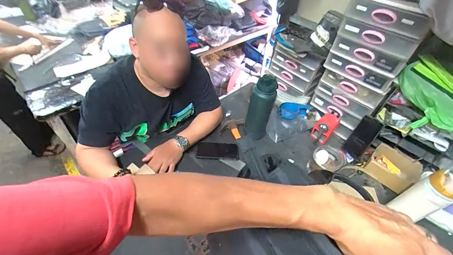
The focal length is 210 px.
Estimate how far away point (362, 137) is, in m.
0.870
